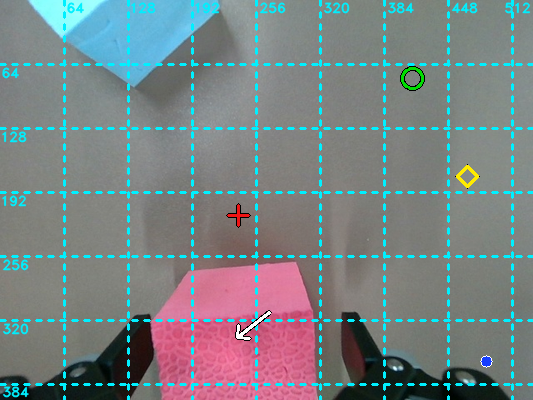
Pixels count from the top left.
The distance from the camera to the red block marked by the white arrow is 11.4 cm.
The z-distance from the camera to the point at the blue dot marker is 18.4 cm.
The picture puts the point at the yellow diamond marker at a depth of 17.3 cm.
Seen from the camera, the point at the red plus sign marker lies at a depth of 17.4 cm.
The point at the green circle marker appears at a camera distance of 16.7 cm.
